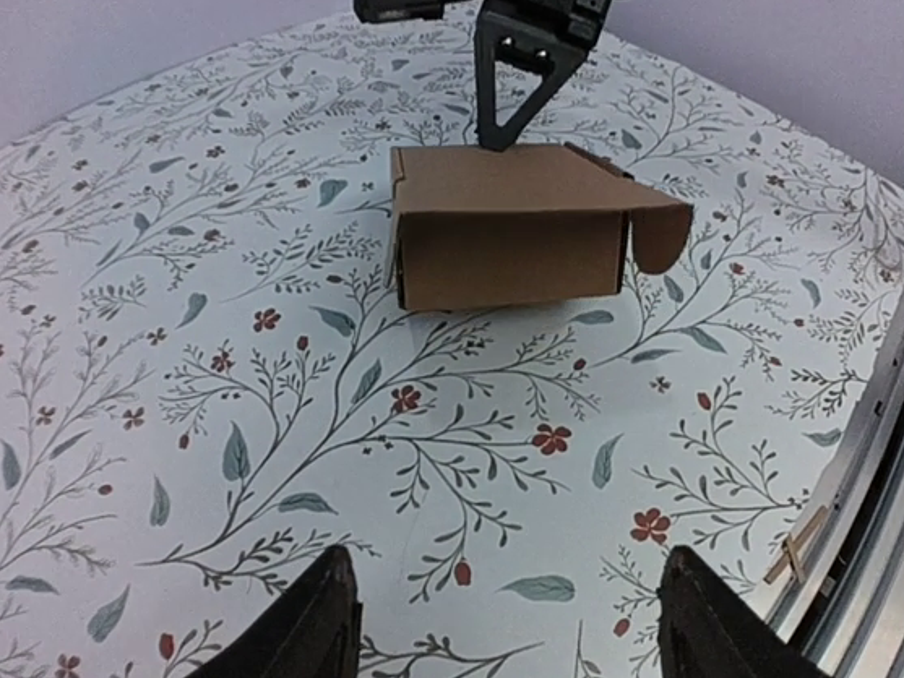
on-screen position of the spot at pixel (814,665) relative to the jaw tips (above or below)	Below.
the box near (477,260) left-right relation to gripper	Left.
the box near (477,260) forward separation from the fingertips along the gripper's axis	164 mm.
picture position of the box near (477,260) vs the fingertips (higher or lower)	Higher.
